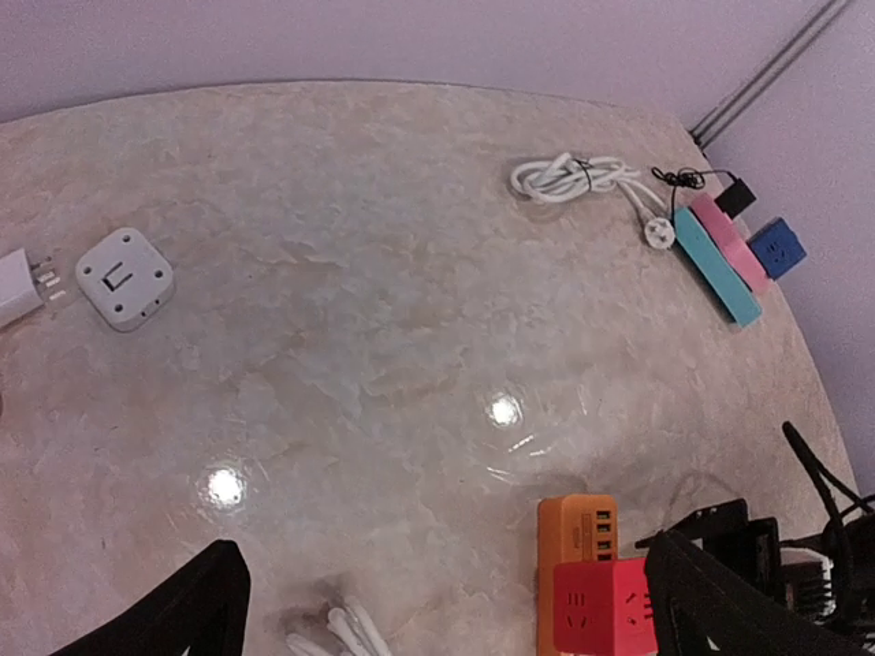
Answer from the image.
Prompt: If the arm must grab whichever item is horizontally nearer the left edge of the image, which does it take, the white adapter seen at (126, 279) or the orange power strip?
Response: the white adapter

Prompt: To lose sight of the white adapter as quickly as possible by panning, which way should the camera go, right or left?
Response: right

Prompt: Is it true that the orange power strip is anywhere but the right half of the image?
Response: no

